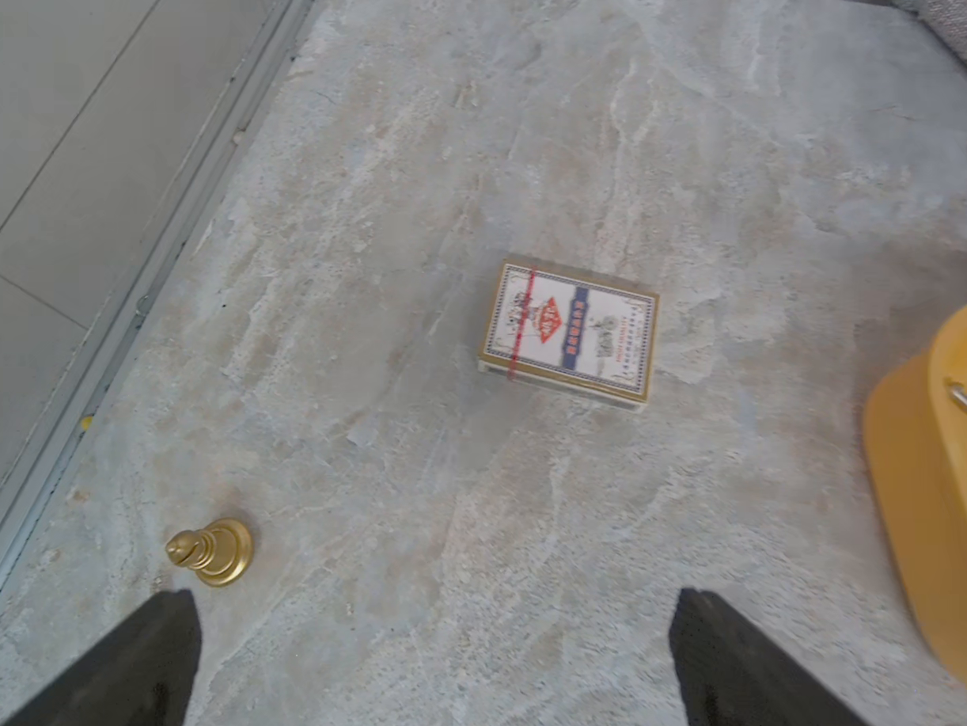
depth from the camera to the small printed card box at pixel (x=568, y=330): 27.5 centimeters.
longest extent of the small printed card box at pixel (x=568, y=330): 8.4 centimeters.
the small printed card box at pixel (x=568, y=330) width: 5.8 centimeters.
